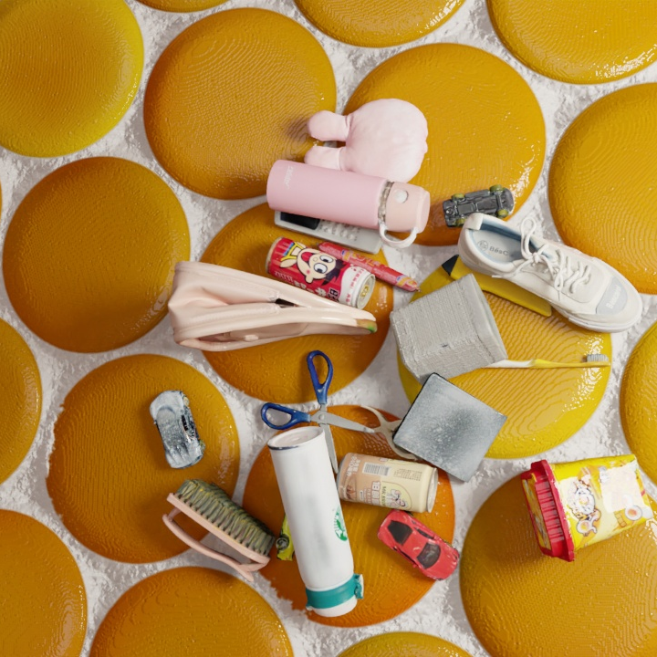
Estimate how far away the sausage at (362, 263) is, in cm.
108.3
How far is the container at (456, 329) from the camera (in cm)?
101.5
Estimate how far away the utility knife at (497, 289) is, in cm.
105.9
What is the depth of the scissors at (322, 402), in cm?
104.7
